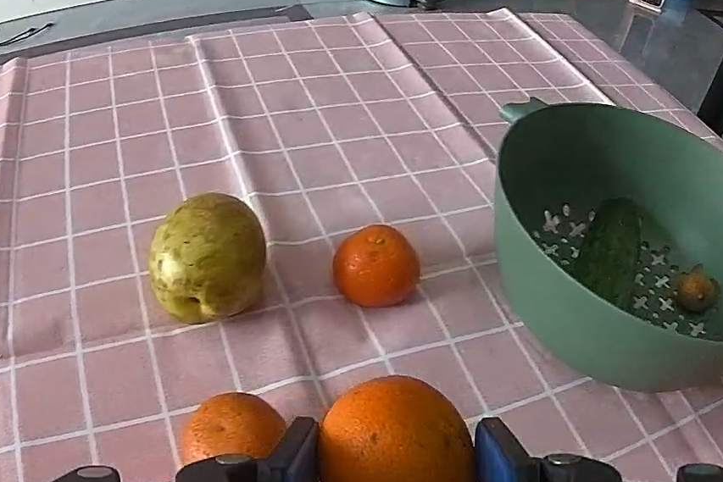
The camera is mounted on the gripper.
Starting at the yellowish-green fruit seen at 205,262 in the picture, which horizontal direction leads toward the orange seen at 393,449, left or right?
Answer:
right
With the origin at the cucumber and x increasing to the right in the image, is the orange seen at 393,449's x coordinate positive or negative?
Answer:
negative
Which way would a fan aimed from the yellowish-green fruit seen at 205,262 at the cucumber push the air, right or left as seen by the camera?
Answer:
right
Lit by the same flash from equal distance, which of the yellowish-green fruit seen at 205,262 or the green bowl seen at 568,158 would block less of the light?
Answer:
the yellowish-green fruit
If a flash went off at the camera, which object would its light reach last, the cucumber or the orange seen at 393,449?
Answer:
the cucumber
